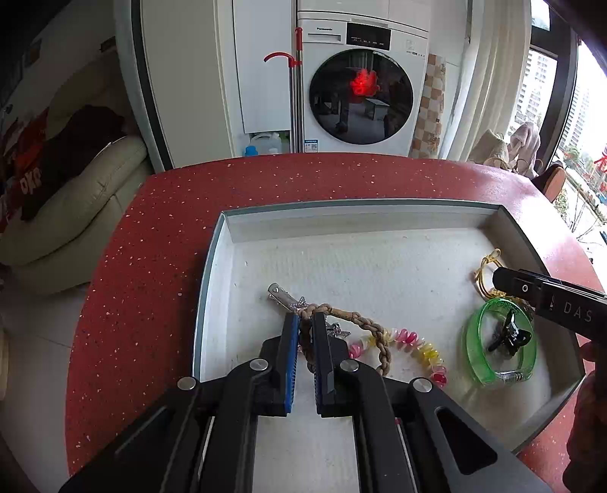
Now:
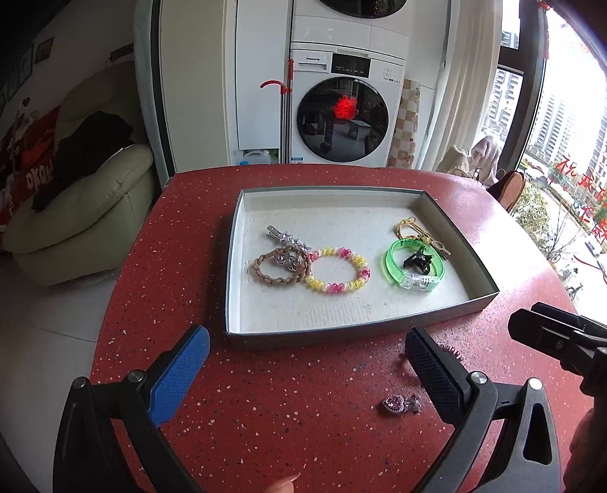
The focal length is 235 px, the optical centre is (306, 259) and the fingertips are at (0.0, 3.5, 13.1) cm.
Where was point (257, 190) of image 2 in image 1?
[249, 211]
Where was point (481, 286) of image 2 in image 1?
[568, 369]
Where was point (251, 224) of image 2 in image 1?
[242, 271]
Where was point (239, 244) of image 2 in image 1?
[221, 314]
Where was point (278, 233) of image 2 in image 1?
[288, 299]
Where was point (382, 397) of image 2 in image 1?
out of view
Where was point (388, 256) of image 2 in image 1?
[469, 336]
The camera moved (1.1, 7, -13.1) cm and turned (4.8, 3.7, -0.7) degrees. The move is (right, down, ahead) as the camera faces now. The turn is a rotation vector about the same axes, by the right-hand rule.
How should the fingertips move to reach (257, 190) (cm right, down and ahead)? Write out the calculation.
Match in image 1: (249, 211)
Lens distortion: small
With the camera's turn undone = (249, 211) rotated by (-4.8, -3.7, 0.7) degrees = (234, 230)
Shift in y = 230 - 190 = 40 px
Pixels from centre = 230 - 259 = -29 px
Depth = (focal length · move down - pixels from centre · move ahead) / shift = (235 · 7 - (-29) · (-13.1)) / 40 = (1645 - 379.9) / 40 = 1265.1 / 40 = 31.6 cm
Right of the camera ≈ -6.8 cm
Down from the camera ≈ -9.6 cm
From the fingertips = (right, down, depth) - fingertips = (-6.8, -9.6, 31.6) - (0.0, 3.5, 13.1) = (-6.8, -13.1, 18.5) cm
Would the fingertips close on that exact spot? no
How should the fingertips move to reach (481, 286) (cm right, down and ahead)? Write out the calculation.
Match in image 1: (568, 369)
Lens distortion: too large to triangulate
Depth ≈ 23.0 cm
Right of the camera ≈ 21.7 cm
Down from the camera ≈ 3.4 cm
From the fingertips = (right, down, depth) - fingertips = (21.7, 3.4, 23.0) - (0.0, 3.5, 13.1) = (21.7, -0.1, 9.9) cm
Would the fingertips close on that exact spot? no
